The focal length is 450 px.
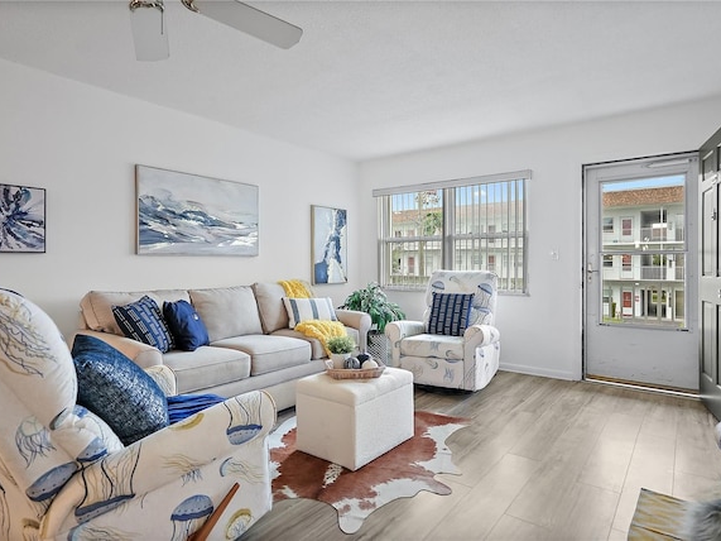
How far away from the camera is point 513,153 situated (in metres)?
4.83

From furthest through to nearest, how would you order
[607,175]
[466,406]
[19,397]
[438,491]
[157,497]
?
[607,175] → [466,406] → [438,491] → [157,497] → [19,397]

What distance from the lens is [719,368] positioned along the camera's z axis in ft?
10.6

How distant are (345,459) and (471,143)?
3792 mm

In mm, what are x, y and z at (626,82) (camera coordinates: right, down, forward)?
(1979, -1394, 3426)

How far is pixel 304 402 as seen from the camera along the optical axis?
8.81ft

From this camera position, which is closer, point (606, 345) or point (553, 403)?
point (553, 403)

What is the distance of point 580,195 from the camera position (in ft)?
14.7

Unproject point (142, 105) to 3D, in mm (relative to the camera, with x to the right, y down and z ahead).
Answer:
(-1788, -1348, 3673)

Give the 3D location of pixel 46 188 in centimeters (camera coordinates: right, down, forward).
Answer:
(-219, -57, 311)

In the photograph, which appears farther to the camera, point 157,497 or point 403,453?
point 403,453

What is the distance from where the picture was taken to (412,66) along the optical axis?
3088mm

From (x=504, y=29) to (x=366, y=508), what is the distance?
2.66 meters

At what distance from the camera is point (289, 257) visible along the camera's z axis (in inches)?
198

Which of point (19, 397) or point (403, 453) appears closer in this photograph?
point (19, 397)

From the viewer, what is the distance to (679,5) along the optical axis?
2.42m

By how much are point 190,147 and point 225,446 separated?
315 centimetres

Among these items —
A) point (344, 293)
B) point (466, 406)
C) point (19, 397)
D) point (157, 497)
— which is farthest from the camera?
point (344, 293)

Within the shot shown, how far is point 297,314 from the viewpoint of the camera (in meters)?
4.23

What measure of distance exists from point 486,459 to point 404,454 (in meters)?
0.47

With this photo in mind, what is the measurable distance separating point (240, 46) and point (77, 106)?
1.44 metres

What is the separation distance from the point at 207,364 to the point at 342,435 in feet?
3.53

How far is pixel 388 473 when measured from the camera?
96.8 inches
